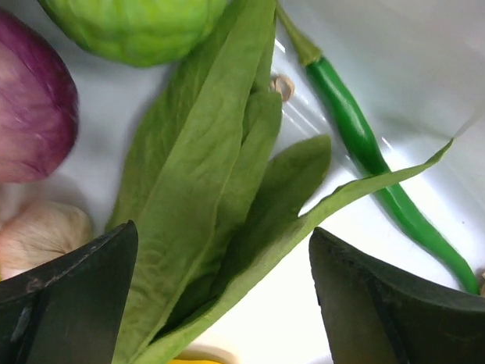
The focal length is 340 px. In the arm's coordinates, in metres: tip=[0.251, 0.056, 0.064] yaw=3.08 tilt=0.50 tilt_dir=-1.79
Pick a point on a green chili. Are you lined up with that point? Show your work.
Green chili: at (332, 91)
Going straight down, the gripper lands at: (220, 227)
Error right in the picture ≈ 0.057 m
Error up in the picture ≈ 0.057 m
Picture right, in the arm's axes = (cos(yaw), sin(yaw)) = (cos(3.08), sin(3.08)) = (-0.998, 0.062)
Picture up, in the arm's axes = (-sin(yaw), cos(yaw)) = (-0.062, -0.998)
Move = error right · picture right + error up · picture up = 0.057 · (-0.998, 0.062) + 0.057 · (-0.062, -0.998) = (-0.060, -0.053) m
Goal = tip + move = (0.251, 0.056) + (-0.060, -0.053) = (0.191, 0.003) m
Length of the move = √((-0.060)² + (-0.053)²) = 0.080 m
Lined up (within 0.02 m)? 0.080 ≥ 0.02, so no
